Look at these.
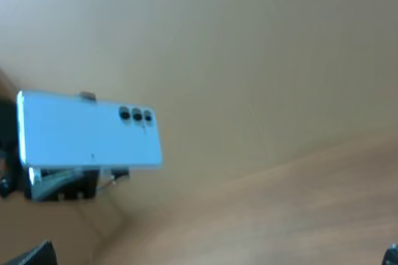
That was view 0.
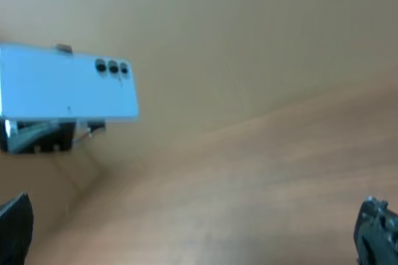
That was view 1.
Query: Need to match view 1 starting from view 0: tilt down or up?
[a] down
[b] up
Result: [a]
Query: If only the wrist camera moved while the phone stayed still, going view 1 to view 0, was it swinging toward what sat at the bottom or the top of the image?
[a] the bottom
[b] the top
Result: [b]
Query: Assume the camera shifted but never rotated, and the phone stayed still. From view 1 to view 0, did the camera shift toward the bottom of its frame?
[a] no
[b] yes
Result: [a]
